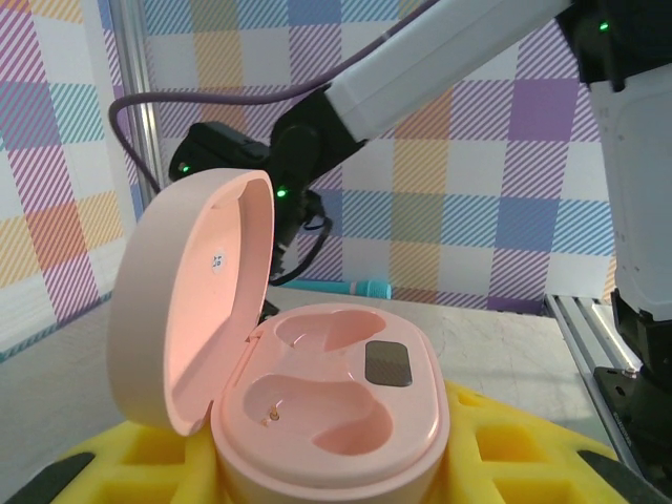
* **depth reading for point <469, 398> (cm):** 8.6
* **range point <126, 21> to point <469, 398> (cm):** 84.0
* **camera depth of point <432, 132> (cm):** 66.2
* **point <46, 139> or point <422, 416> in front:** point <422, 416>
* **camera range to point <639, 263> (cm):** 32.0
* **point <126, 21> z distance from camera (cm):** 70.1
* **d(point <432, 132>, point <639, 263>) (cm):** 40.4
